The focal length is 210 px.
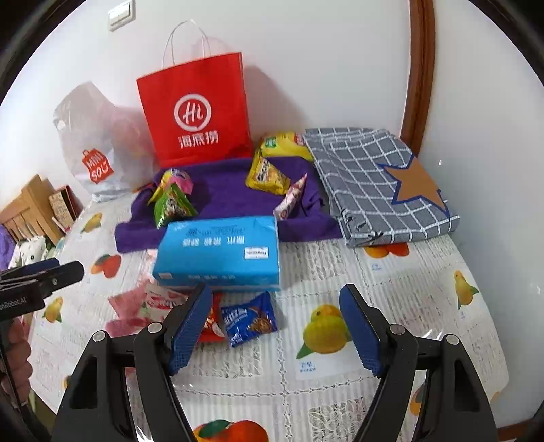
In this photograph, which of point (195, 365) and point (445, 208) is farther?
point (445, 208)

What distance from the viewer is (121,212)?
1.266 ft

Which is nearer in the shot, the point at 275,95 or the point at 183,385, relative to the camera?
the point at 183,385

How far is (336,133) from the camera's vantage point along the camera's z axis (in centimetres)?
45.8

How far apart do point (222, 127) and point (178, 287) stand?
12.97 inches

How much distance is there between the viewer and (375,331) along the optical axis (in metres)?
0.07

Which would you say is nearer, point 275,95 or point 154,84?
point 154,84

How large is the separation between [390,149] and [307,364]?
467 millimetres

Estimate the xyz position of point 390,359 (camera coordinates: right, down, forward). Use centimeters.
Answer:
(4.1, 4.5, 5.6)

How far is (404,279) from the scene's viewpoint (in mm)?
256

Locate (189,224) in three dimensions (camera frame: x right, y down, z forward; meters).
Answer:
(-0.115, -0.010, 0.263)

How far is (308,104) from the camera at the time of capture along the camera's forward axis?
0.47 metres

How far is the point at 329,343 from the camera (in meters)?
0.21

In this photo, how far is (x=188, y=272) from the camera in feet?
0.71

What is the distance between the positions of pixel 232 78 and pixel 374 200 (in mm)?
349

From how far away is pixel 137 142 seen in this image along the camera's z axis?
393 mm

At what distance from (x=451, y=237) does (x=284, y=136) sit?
17.67 inches

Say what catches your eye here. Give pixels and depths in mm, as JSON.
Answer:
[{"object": "blue tissue pack", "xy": [219, 253], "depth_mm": 229}, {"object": "blue biscuit packet", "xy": [250, 318], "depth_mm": 219}, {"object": "red packet", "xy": [213, 323], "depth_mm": 211}]
